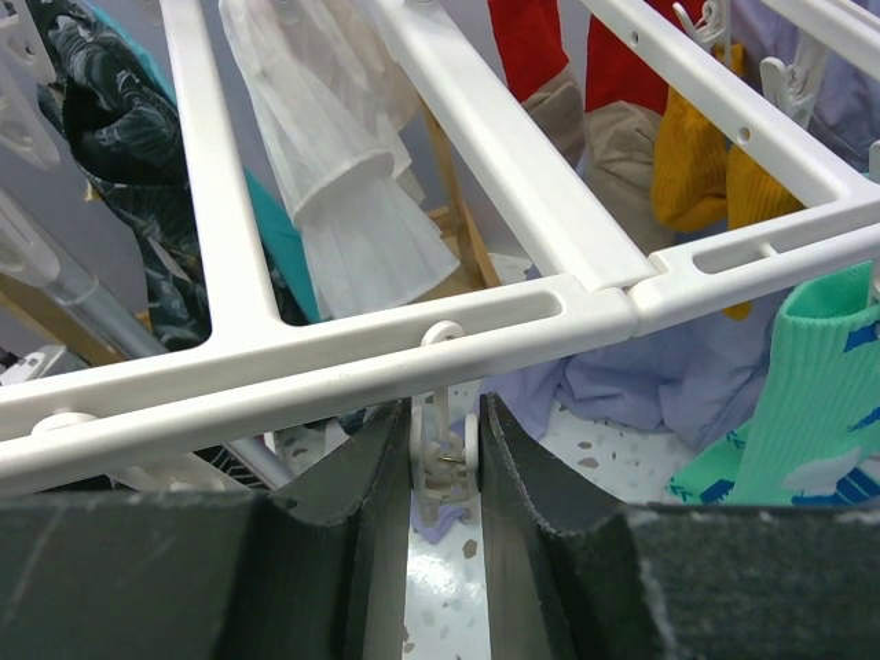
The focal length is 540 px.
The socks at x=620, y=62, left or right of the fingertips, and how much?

Just about 118 millimeters to the right.

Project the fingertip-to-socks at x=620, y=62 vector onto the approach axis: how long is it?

About 300 millimeters, forward only.

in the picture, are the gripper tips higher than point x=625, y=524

Yes.

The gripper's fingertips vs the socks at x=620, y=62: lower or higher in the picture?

The gripper's fingertips are lower in the picture.

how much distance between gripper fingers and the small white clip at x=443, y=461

I'd put it at 26 millimeters.

